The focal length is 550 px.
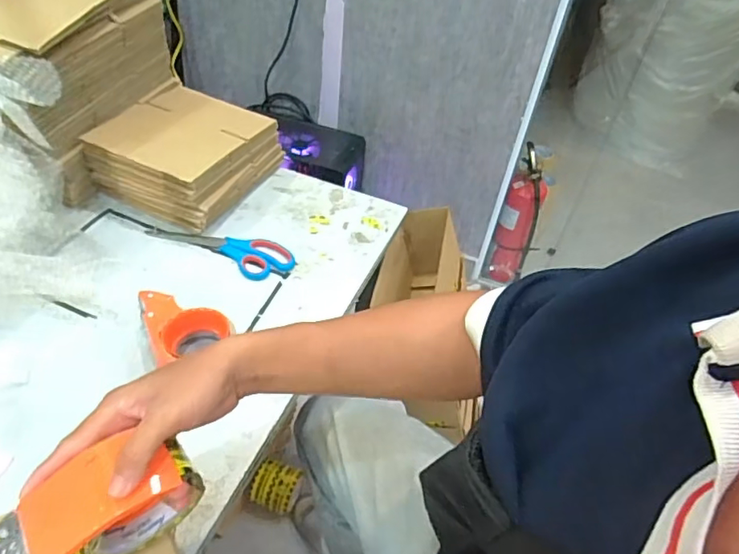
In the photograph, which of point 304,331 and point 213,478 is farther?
point 213,478

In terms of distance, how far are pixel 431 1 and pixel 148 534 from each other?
1.319 metres

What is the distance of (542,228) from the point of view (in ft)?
6.450

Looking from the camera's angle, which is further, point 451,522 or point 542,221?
point 542,221

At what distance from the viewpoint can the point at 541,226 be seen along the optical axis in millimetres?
1968

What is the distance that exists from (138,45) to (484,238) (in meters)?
1.181

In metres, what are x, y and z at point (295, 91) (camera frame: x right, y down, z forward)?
(-0.227, -0.566, 1.677)

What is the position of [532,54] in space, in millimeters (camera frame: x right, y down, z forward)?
(399, -545, 1365)

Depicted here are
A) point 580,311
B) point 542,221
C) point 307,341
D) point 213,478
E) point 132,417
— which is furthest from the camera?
point 542,221

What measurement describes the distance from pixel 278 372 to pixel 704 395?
1.054 feet

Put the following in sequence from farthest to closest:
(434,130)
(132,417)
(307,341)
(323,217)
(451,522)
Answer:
1. (434,130)
2. (323,217)
3. (307,341)
4. (132,417)
5. (451,522)

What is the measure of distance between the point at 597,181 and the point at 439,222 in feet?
4.849

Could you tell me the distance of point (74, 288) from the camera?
72.7 cm

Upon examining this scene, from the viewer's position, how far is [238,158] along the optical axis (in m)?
0.865

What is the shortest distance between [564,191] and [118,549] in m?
1.966

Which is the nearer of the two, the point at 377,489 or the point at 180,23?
the point at 377,489

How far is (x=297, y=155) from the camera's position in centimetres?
156.2

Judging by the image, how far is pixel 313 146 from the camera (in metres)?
1.600

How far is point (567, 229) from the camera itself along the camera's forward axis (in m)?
1.966

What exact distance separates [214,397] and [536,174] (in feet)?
4.802

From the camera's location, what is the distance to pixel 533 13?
4.336ft

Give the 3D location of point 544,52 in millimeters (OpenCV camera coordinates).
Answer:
(427, -550, 1367)

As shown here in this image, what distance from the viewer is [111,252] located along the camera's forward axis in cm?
78.5
